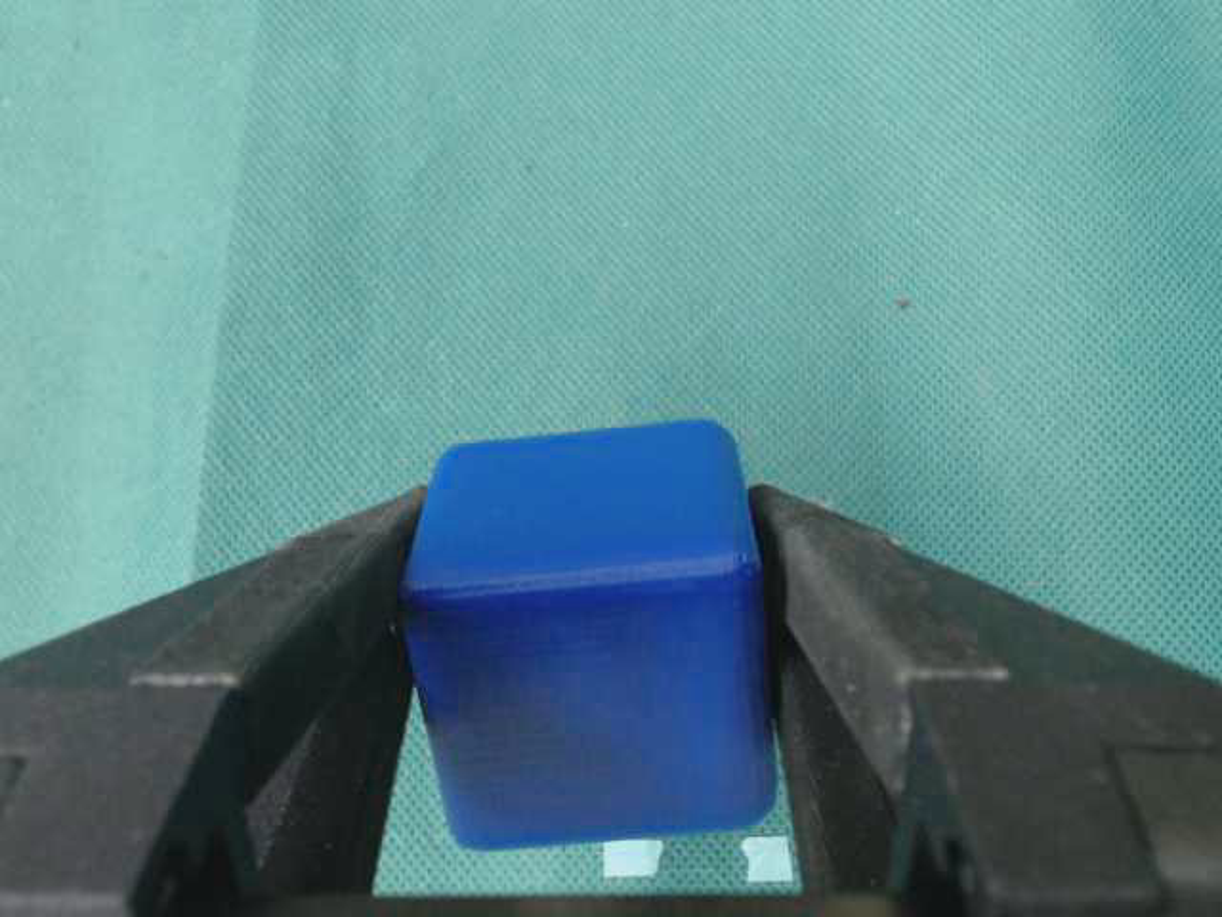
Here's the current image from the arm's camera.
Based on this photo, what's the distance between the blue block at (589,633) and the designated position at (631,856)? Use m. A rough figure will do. About 0.08 metres.
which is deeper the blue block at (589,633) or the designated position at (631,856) The designated position.
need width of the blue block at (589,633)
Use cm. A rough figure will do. About 4 centimetres.
